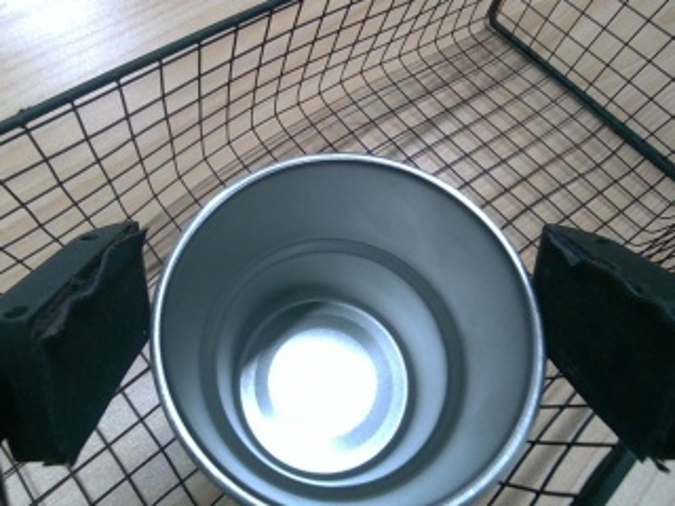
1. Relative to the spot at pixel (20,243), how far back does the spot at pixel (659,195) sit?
Around 6.0 centimeters deeper.
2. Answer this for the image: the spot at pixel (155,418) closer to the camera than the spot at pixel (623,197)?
yes
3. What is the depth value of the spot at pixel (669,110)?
25.7 centimeters or so.
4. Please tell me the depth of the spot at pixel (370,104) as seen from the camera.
22.8 centimeters from the camera.
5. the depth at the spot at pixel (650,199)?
The spot at pixel (650,199) sits about 23.1 centimeters away.
